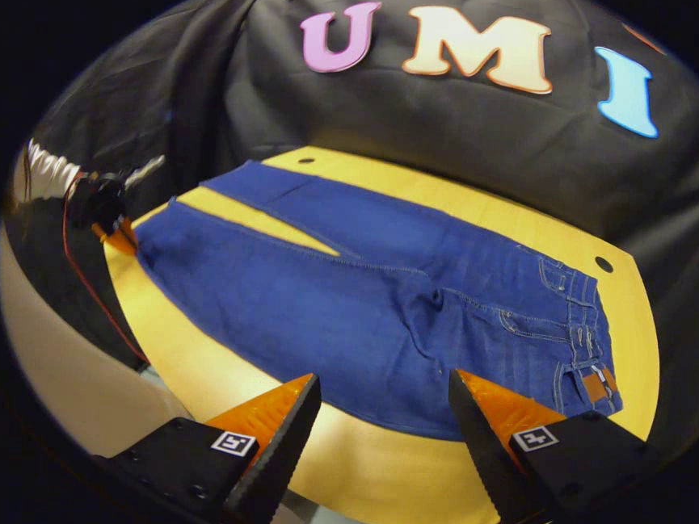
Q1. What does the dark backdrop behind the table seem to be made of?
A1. It seems to be made of black fabric.

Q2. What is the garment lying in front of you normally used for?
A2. Wearing on the legs

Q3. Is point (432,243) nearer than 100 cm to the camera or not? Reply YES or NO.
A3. YES

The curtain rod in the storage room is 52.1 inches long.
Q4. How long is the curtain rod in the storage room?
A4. 52.1 inches

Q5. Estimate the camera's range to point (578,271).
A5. 34.8 cm from the camera.

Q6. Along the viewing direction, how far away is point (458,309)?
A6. Maybe 29.8 cm.

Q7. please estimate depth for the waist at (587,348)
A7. Roughly 22.5 cm from the viewpoint.

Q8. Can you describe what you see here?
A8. A pair of blue jeans lies flat on a yellow tabletop between two black and orange gripper fingers, with colourful letters on a dark cloth behind.

